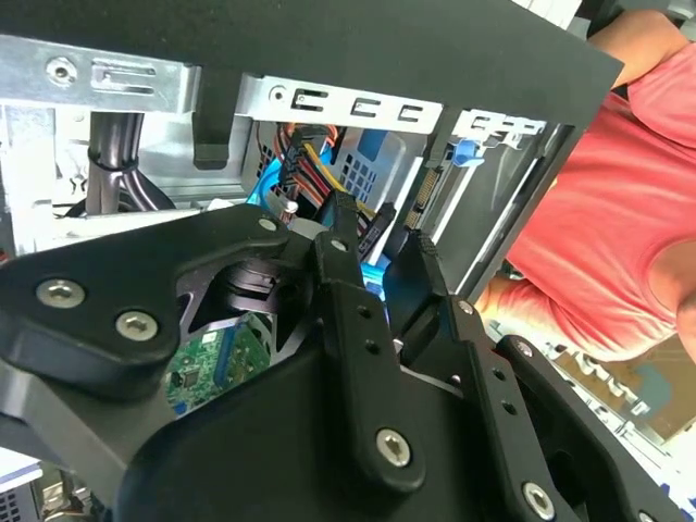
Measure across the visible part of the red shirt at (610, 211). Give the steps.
Actual size ~ 47.1 cm
Endpoints: (579, 347), (641, 77)
Size in pixels = sqrt((641 - 579)**2 + (347 - 77)**2) = 277 px
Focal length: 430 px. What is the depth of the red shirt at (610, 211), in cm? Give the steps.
Distance from the camera = focal length * actual size / size in pixels = 430 * 47.1 / 277 = 73.1 cm
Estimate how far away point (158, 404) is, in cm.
6.7
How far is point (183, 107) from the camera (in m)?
0.098
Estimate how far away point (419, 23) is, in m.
0.122
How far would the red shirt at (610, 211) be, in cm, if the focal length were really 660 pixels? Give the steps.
Distance from the camera = focal length * actual size / size in pixels = 660 * 47.1 / 277 = 112.2 cm
